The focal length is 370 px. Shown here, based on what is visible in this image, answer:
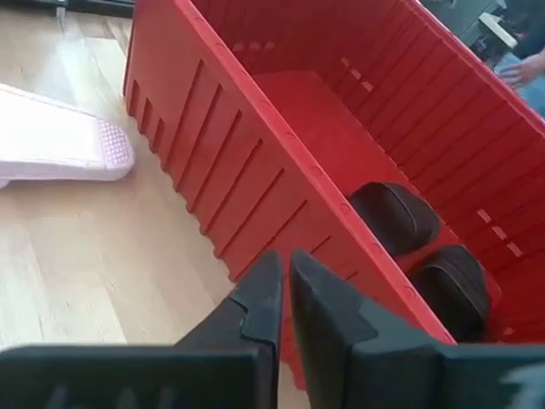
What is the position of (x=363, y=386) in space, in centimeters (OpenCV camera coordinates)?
(1.4, 2.9, 5.9)

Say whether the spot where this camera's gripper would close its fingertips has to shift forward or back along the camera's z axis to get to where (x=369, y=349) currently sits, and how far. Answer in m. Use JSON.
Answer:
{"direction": "back", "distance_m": 0.052}

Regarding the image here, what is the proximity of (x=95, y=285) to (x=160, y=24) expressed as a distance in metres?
0.260

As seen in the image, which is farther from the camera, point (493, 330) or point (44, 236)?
point (493, 330)

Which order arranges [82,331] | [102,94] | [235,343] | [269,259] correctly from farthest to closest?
[102,94] → [82,331] → [269,259] → [235,343]

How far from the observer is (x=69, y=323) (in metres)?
0.313

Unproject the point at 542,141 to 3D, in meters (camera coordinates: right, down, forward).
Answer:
(0.362, -0.085, 0.507)

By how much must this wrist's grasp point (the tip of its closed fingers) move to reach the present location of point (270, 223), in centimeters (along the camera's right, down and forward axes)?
(-0.8, -0.1, 21.7)

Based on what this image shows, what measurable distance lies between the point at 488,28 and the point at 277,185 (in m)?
3.191

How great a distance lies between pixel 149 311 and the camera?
0.352 m

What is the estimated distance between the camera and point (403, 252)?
0.505 meters

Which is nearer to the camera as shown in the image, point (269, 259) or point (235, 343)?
point (235, 343)

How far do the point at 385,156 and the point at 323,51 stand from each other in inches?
8.99

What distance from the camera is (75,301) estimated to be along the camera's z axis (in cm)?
32.4

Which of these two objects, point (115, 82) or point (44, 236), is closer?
point (44, 236)

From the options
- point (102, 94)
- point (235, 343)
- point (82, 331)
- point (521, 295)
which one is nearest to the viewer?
point (235, 343)

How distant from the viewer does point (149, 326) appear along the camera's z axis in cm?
34.4

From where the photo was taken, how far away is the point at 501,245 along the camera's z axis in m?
0.586

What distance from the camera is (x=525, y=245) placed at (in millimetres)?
562

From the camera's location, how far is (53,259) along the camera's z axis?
33.5cm

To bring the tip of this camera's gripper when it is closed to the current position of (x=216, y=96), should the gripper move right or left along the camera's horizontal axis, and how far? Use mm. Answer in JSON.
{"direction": "left", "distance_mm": 56}

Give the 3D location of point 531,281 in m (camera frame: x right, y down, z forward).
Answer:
(0.378, 0.112, 0.553)

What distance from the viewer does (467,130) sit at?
1.875ft

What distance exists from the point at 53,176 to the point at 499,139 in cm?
57.9

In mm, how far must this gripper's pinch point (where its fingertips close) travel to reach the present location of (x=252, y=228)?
245

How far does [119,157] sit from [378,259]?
0.986 ft

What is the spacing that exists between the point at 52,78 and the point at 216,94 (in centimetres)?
27.3
